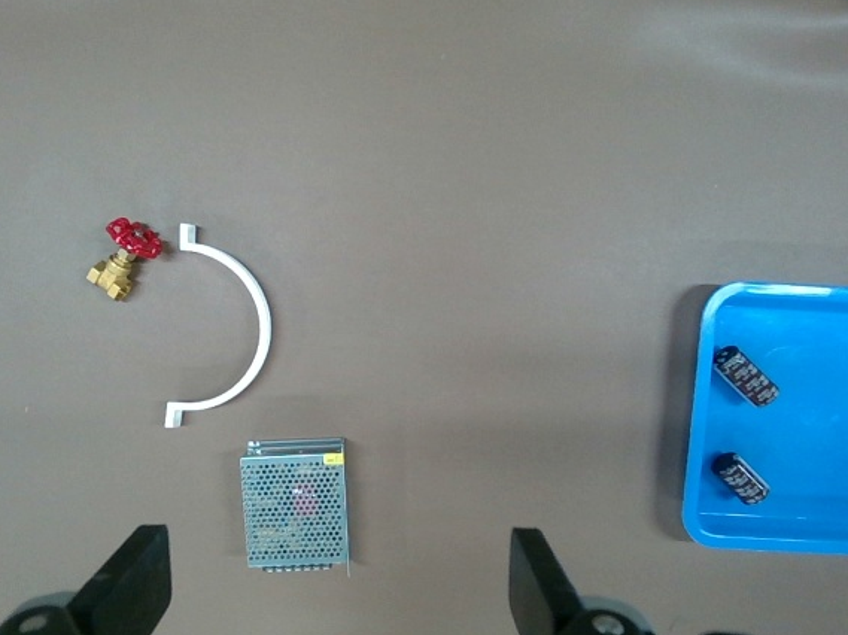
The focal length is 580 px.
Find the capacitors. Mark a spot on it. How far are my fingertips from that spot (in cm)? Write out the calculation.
Where the fingertips would meet: pixel (339, 558), depth ≈ 16.4 cm
Capacitors: pixel (747, 376), depth ≈ 55.5 cm
Ahead = object depth − fingertip depth = 55.5 − 16.4 = 39.1 cm
Right of the fingertips ≈ 37.0 cm
Down from the fingertips ≈ -2.7 cm
Distance = √(ahead² + right² + down²) = √(39.1² + 37.0² + (-2.7)²) = 53.9 cm
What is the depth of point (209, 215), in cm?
56.7
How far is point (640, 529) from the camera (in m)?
0.598
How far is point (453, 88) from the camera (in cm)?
56.0
